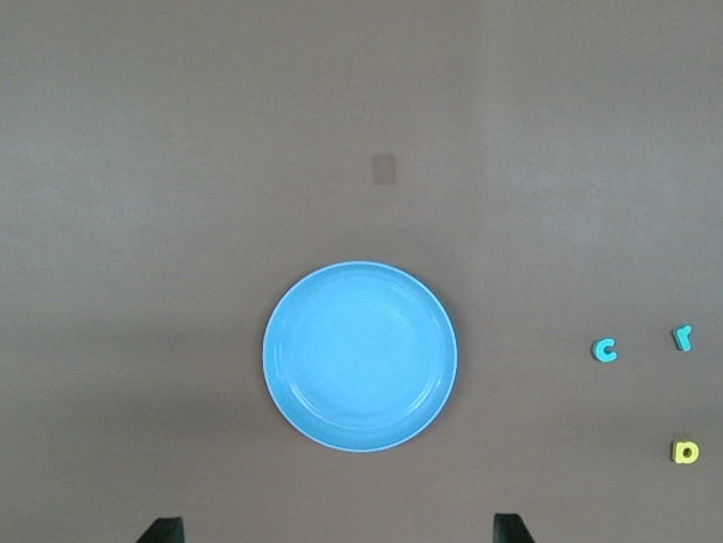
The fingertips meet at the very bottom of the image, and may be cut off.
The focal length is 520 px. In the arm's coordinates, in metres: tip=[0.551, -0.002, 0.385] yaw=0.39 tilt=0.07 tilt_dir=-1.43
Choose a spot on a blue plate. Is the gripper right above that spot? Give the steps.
Blue plate: at (360, 350)
Going straight down, the gripper lands at: (372, 330)
Gap right in the image ≈ -0.012 m
Gap up in the image ≈ -0.021 m
Image right, in the arm's axes = (cos(yaw), sin(yaw)) = (cos(0.39), sin(0.39)) = (0.925, 0.380)
Image up, in the arm's axes = (-sin(yaw), cos(yaw)) = (-0.380, 0.925)
Move = gap right × image right + gap up × image up = -0.012 × (0.925, 0.380) + (-0.021) × (-0.380, 0.925) = (-0.003, -0.024) m
Target = tip + move = (0.551, -0.002) + (-0.003, -0.024) = (0.548, -0.026) m
Length of the move = √((-0.003)² + (-0.024)²) = 0.024 m
Lined up (within 0.02 m)? 0.024 ≥ 0.02, so no
